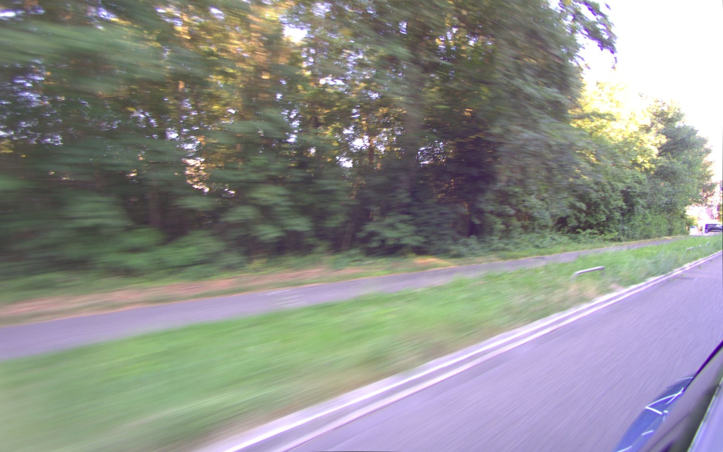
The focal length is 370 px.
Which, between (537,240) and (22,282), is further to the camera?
(537,240)

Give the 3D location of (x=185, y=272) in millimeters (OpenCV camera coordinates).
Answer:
(-3775, 1070, 8249)

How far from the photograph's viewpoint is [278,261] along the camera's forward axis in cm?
1031

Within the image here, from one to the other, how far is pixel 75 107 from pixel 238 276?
14.5 ft

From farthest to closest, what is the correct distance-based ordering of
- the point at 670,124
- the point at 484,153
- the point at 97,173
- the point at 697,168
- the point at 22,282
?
the point at 697,168, the point at 670,124, the point at 484,153, the point at 97,173, the point at 22,282

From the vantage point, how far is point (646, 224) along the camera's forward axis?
29.1 m

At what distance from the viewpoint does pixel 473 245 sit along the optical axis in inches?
609

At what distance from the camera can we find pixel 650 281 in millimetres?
9103

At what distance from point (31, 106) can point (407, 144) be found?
8782 millimetres

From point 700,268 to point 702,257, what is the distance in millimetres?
3064

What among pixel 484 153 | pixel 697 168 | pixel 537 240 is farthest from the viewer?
pixel 697 168

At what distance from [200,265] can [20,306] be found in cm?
298

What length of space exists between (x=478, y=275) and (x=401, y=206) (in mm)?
4451

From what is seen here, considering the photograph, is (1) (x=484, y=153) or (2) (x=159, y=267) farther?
(1) (x=484, y=153)

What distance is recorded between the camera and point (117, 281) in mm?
7366

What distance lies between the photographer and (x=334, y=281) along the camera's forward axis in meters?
8.77

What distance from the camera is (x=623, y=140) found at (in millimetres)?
23302

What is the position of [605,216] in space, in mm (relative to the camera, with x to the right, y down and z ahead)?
(16436, -330, 24689)

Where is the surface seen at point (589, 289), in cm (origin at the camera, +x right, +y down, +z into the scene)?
(450, 126, 724)

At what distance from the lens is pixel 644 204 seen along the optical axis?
28.9 metres

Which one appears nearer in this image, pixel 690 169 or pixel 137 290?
pixel 137 290

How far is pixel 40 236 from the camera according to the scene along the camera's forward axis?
22.7ft

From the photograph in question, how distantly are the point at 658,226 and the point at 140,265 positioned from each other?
38.6m
